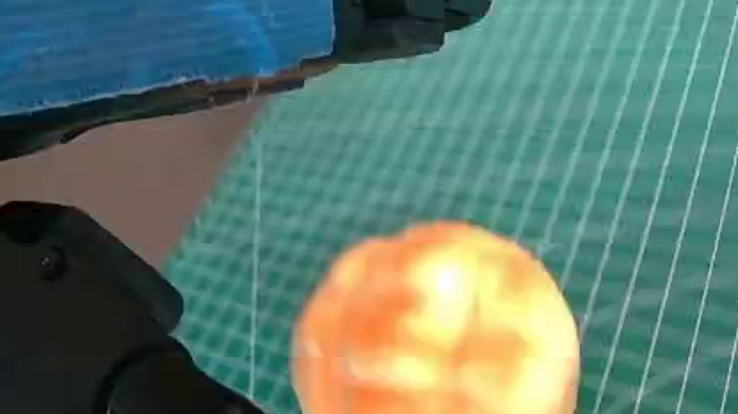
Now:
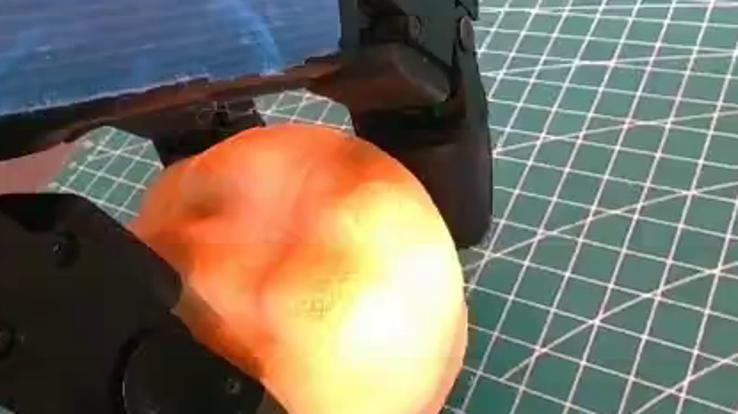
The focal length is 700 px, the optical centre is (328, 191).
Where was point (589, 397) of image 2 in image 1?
out of view
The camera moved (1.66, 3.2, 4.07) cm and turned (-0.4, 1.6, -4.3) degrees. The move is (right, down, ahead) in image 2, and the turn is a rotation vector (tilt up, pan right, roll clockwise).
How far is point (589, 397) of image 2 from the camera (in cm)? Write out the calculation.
Match in image 1: out of view, so can't triangulate
Depth by eye ≈ 14.2 cm
